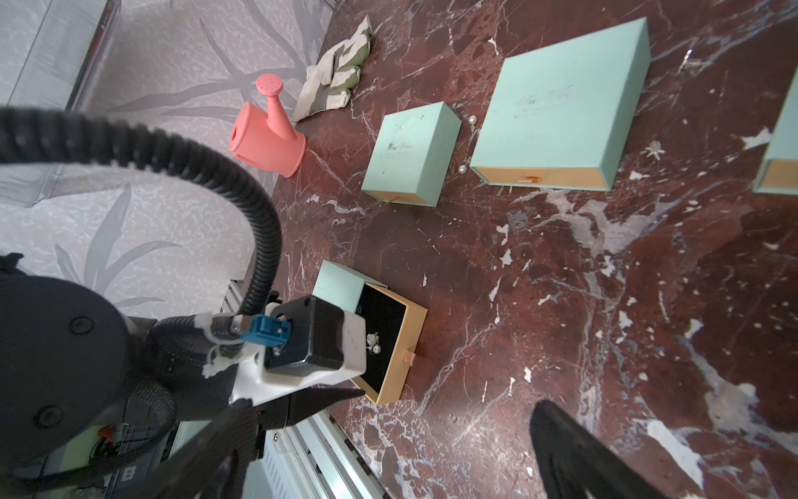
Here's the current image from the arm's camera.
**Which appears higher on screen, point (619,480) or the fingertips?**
The fingertips

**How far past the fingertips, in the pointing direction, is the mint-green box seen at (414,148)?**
Approx. 24 cm

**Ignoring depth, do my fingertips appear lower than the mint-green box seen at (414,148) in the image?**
Yes

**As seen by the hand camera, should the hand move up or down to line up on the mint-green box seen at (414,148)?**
Up

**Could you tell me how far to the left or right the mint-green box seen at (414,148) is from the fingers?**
Right: 2 cm

